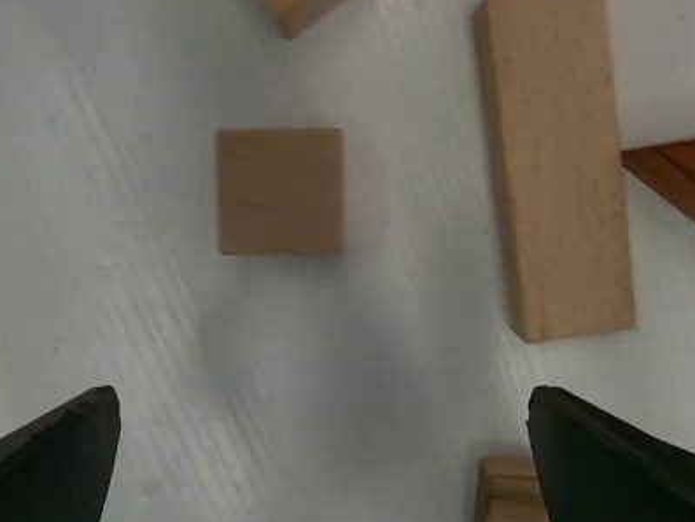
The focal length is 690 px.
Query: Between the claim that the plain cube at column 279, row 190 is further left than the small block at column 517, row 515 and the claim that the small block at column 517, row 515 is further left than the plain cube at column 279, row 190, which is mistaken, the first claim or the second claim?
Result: the second claim
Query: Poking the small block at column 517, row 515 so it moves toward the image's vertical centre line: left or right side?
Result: right
